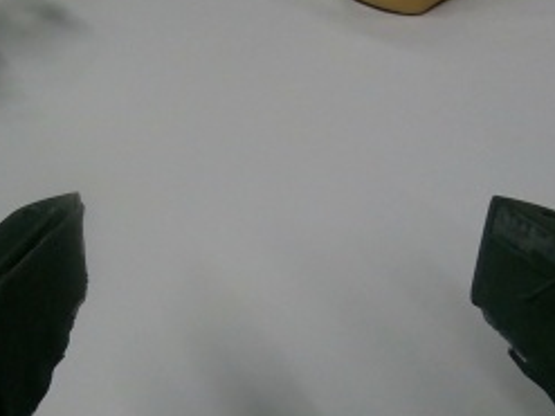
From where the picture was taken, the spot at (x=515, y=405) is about 14.9 centimetres away.
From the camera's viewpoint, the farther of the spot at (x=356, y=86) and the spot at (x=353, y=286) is the spot at (x=356, y=86).
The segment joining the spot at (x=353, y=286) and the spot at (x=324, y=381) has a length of 3.8 centimetres.
